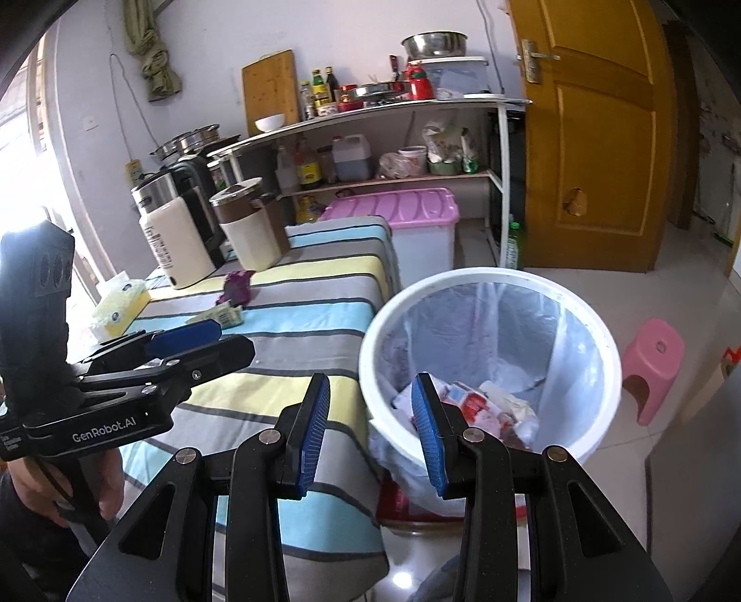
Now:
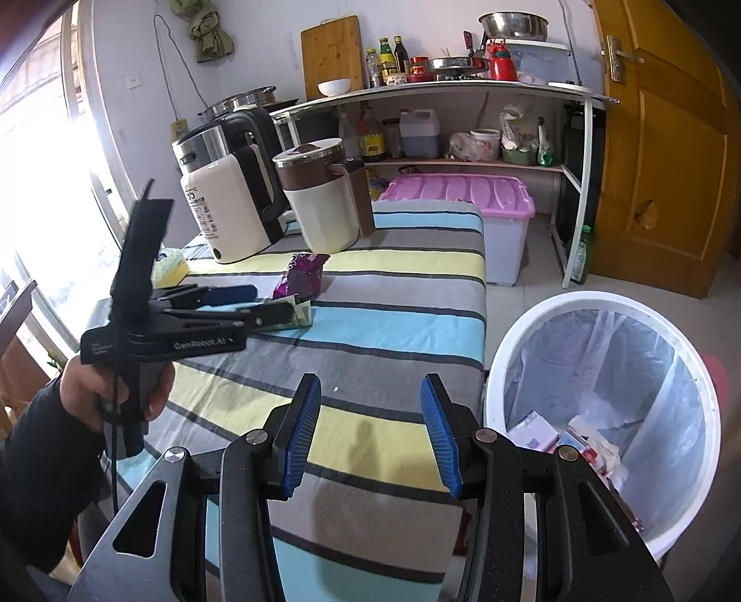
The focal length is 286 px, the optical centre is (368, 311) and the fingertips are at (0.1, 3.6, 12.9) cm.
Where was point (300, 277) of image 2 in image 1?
[233, 288]
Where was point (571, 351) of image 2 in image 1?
[460, 322]
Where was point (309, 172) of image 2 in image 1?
[237, 207]
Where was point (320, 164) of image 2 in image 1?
[245, 200]
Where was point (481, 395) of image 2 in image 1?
[359, 354]
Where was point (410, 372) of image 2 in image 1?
[308, 344]
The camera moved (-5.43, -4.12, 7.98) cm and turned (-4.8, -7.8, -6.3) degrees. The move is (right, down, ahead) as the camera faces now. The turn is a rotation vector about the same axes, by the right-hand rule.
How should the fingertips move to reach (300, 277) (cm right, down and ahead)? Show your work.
Match in image 1: (233, 288)
Lens distortion: too large to triangulate
Estimated depth ≈ 27.1 cm
Right of the camera ≈ -6.6 cm
Down from the camera ≈ -3.3 cm
From the fingertips = (right, down, depth) - fingertips = (-6.6, -3.3, 27.1) - (0.1, 3.6, 12.9) = (-6.7, -6.9, 14.2) cm
Would the fingertips close on that exact spot? no
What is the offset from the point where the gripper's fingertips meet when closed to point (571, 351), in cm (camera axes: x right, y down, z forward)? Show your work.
Match in image 1: (460, 322)
Lens distortion: too large to triangulate
Estimated depth ≈ 24.0 cm
Right of the camera ≈ 21.1 cm
Down from the camera ≈ 4.1 cm
From the fingertips = (right, down, depth) - fingertips = (21.1, 4.1, 24.0) - (0.1, 3.6, 12.9) = (21.0, 0.5, 11.1) cm
Would the fingertips close on that exact spot? no
